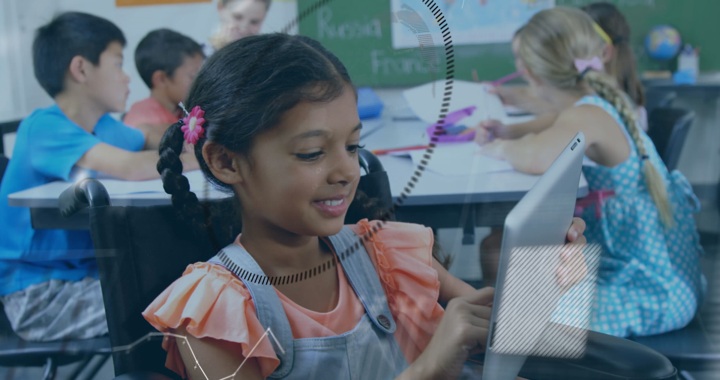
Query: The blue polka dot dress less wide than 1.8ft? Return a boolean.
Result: true
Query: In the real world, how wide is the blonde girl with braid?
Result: 0.9ft
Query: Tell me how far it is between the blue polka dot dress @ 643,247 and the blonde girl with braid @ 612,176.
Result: 0.5ft
